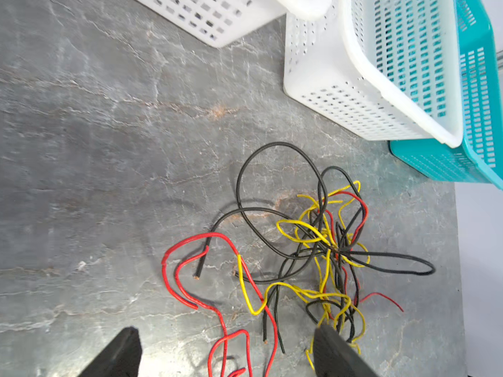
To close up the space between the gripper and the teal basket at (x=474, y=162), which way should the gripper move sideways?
right
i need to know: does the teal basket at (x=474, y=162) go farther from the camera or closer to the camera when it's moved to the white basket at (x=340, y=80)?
closer
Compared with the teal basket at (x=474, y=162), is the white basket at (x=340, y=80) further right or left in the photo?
left
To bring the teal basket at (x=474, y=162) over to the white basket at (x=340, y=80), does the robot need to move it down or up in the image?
up
